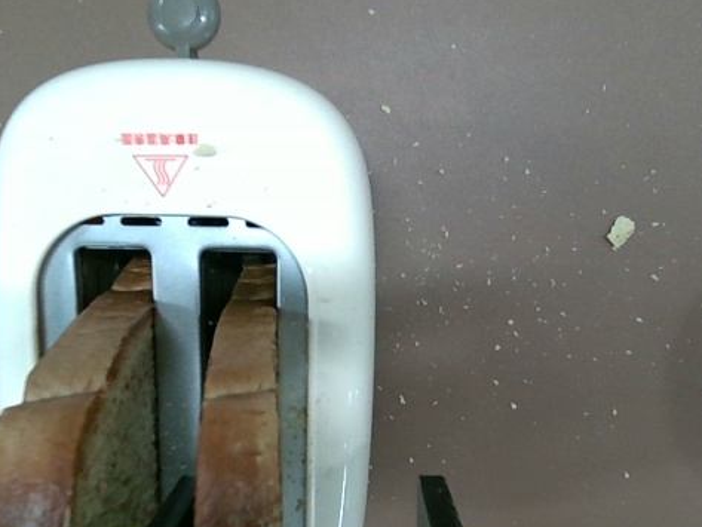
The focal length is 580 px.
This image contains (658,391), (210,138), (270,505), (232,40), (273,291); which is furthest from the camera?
(658,391)

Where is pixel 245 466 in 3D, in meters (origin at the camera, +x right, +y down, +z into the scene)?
(-0.022, 0.043, 0.120)

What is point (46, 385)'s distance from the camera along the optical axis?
14.1 centimetres

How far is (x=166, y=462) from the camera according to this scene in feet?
0.649

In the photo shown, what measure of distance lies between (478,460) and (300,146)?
26.3cm

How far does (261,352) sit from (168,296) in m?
0.055

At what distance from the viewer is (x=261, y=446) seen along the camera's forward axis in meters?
0.123

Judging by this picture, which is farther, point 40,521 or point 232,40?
point 232,40

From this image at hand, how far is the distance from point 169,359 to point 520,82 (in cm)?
25.6

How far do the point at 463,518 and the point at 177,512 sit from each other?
0.283 meters

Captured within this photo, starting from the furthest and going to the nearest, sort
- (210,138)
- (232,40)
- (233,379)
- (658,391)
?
(658,391) > (232,40) > (210,138) > (233,379)

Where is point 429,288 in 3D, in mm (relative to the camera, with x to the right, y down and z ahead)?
(48, 16, 351)

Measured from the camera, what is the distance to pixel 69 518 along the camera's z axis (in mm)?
121

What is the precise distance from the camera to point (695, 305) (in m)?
0.353

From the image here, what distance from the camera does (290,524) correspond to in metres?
0.198

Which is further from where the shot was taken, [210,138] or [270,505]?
[210,138]

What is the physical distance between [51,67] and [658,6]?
0.352 m

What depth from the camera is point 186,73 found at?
0.604ft

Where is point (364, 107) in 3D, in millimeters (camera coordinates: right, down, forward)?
(8, -91, 339)

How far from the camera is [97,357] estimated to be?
0.153 meters

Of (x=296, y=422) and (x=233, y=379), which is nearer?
(x=233, y=379)

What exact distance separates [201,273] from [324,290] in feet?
0.138

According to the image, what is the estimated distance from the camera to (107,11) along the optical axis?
33.2 centimetres
